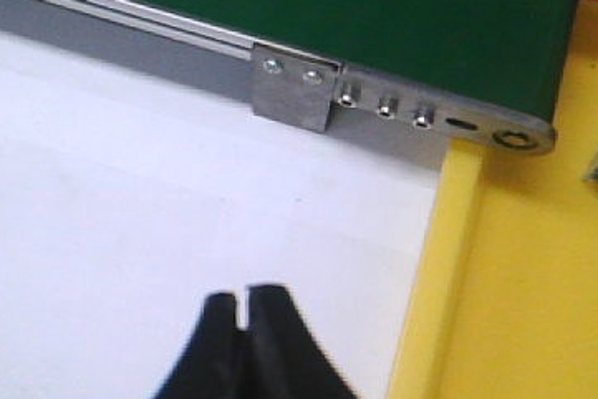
Using the camera on my hand, how far up or down is the yellow tray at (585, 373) from where I point?
A) 13.3 centimetres up B) 13.3 centimetres down
Answer: B
At what distance from the camera does the yellow tray appear?
A) 22.1 centimetres B) 32.5 centimetres
Answer: B
Does reaching the yellow tray mean moving the hand left or right?
A) right B) left
Answer: A
